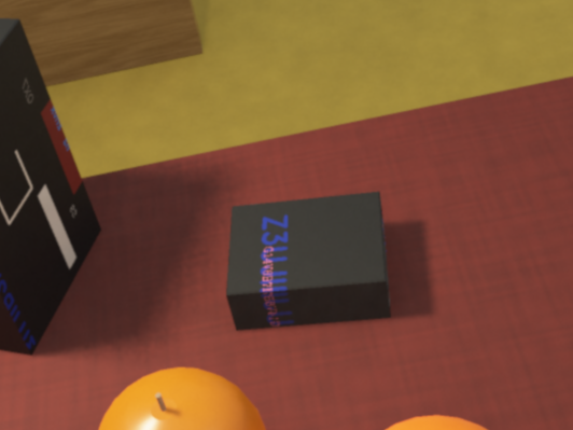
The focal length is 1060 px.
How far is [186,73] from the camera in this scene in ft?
6.743

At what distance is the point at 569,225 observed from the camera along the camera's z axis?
594 mm

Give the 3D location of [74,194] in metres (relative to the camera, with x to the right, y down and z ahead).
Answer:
(-0.123, -0.012, 0.612)

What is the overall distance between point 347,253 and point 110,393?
0.146 metres

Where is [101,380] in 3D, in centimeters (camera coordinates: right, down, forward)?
(-9.9, 8.9, 56.5)

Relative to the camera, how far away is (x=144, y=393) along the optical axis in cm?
46.4

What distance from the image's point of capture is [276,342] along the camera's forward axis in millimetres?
566

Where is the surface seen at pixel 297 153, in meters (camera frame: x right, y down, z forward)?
(0.007, -0.039, 0.671)

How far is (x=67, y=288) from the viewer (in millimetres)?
614

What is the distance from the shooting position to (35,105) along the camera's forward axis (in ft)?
1.841

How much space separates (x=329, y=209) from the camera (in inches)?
23.10

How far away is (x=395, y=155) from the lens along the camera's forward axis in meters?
0.656

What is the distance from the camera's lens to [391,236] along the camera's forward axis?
608 millimetres
